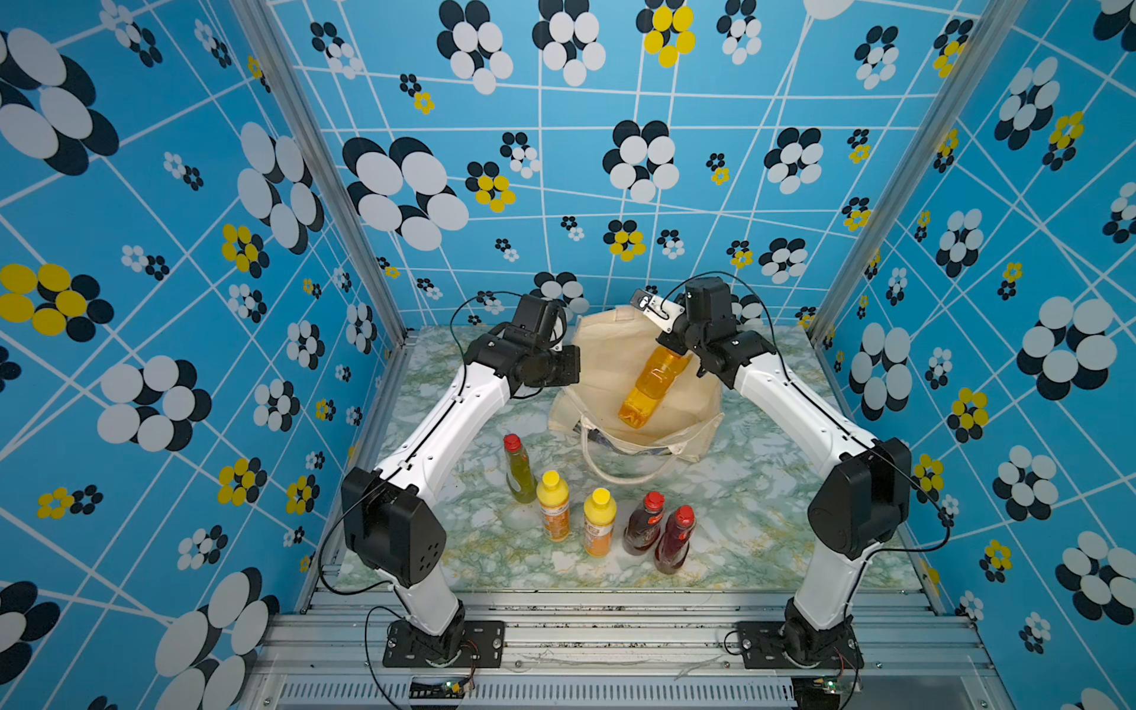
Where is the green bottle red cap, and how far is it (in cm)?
(522, 482), 81.9 cm
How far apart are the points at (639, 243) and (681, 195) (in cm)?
14.6
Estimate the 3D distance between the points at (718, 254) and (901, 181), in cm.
38.2
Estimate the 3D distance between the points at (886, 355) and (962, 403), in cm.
22.5
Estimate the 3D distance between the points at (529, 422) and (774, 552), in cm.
59.0
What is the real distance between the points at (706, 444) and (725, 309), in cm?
33.7
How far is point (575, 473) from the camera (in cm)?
96.7
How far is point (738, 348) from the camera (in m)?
0.620
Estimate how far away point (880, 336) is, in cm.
100.6
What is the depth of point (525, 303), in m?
0.621
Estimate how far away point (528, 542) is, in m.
0.868
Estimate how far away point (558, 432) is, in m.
1.022
